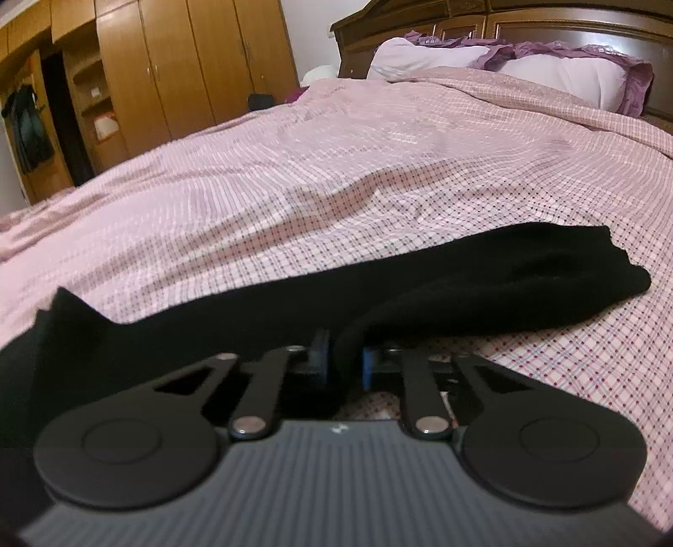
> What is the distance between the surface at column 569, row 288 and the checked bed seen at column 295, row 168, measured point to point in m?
0.379
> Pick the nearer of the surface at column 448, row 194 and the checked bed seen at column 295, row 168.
surface at column 448, row 194
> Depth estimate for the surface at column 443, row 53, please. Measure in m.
0.840
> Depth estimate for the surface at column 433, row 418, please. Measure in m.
0.058
